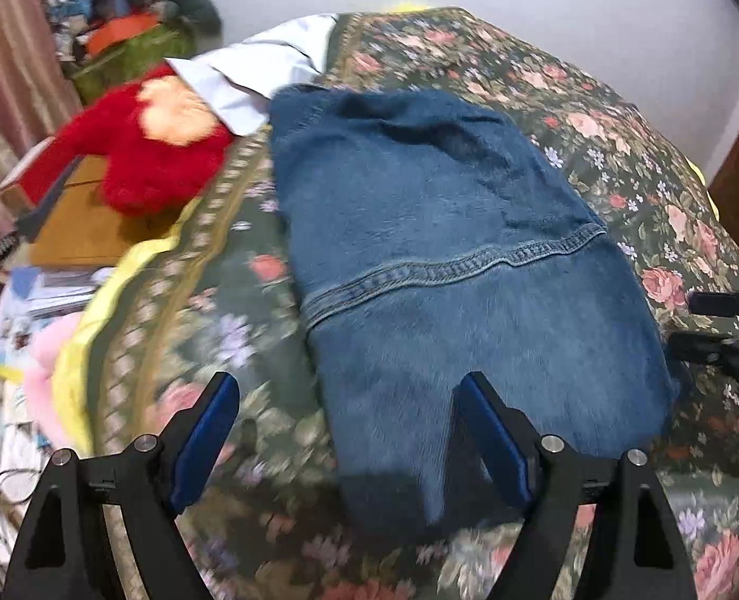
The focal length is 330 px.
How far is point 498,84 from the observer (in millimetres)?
456

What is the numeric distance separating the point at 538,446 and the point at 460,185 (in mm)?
156

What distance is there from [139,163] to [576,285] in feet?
1.37

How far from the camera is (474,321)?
144mm

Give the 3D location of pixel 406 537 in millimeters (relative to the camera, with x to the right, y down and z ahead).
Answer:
(17, 101, 111)

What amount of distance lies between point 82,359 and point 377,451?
19.1 cm

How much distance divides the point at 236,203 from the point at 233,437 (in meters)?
0.16

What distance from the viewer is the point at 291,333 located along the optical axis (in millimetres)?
185

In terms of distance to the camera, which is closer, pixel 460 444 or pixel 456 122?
pixel 460 444

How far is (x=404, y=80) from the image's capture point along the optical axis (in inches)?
15.70

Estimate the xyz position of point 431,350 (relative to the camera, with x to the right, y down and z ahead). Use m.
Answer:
(0.026, 0.021, 0.136)

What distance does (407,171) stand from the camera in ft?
0.60

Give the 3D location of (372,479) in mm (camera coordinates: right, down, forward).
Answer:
(2, 74, 121)

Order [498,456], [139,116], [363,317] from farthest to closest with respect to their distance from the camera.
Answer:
1. [139,116]
2. [363,317]
3. [498,456]

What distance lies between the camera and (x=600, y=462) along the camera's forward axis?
0.204 feet

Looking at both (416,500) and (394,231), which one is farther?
(394,231)

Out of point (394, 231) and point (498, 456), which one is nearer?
point (498, 456)

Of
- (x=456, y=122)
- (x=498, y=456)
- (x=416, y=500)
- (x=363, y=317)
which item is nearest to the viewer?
(x=498, y=456)

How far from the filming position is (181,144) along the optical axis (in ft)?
1.00

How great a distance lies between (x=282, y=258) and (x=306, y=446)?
0.12 metres

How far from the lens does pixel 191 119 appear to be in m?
0.31

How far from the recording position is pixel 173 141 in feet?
0.98

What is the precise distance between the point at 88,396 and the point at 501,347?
0.788 feet
